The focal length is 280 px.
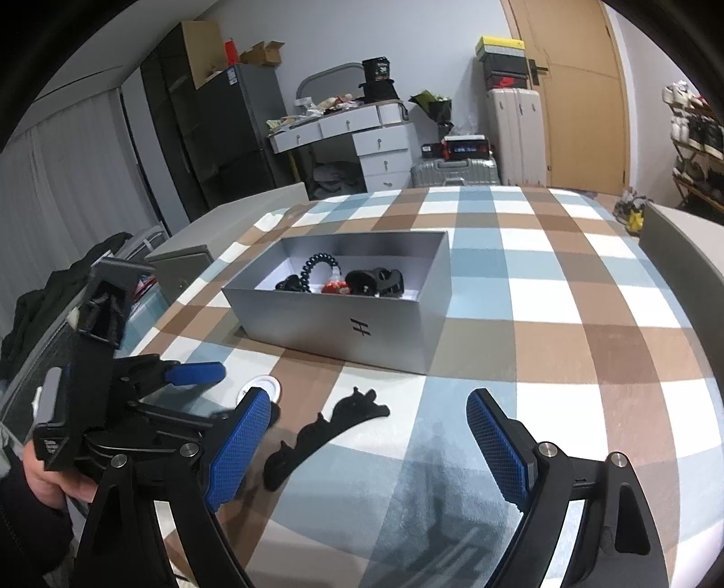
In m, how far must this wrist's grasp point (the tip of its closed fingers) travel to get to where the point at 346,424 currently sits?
0.056

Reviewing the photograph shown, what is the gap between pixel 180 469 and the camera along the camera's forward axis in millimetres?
57

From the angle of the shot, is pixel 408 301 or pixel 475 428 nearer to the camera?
pixel 475 428

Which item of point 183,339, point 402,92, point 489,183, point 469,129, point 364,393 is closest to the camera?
point 364,393

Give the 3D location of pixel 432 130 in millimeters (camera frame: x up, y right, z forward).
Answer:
(1308, 441, 1645)

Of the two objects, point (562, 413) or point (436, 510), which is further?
point (562, 413)

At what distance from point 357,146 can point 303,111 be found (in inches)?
22.31

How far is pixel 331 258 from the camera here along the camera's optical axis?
264 mm

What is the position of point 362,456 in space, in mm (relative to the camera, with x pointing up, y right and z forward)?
(-84, -5, 151)

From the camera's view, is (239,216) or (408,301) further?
(239,216)

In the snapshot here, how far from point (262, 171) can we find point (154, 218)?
70.86 inches

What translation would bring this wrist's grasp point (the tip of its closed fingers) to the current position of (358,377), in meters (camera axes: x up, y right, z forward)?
(-0.010, -0.010, 0.071)

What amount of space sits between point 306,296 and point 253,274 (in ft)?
0.361

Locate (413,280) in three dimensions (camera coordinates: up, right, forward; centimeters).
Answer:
(3.2, 4.0, 25.6)

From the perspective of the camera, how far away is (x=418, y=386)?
0.183 meters

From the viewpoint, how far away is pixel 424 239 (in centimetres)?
22.4

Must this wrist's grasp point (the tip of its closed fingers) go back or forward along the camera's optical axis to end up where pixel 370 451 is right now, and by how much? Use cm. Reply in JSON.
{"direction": "forward", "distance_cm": 2.4}

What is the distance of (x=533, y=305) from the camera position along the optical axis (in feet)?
0.704

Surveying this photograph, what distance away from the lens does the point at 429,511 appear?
11.6cm

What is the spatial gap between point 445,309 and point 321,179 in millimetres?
1982

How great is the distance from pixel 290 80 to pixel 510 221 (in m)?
2.333

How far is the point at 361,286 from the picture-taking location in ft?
0.766

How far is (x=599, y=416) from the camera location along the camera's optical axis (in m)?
0.123

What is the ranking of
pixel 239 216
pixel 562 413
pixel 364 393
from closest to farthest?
pixel 562 413 → pixel 364 393 → pixel 239 216

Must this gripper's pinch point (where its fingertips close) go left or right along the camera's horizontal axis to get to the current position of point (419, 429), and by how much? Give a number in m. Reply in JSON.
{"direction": "right", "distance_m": 0.028}

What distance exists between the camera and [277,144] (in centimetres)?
163.4

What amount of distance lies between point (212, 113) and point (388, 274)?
7.655ft
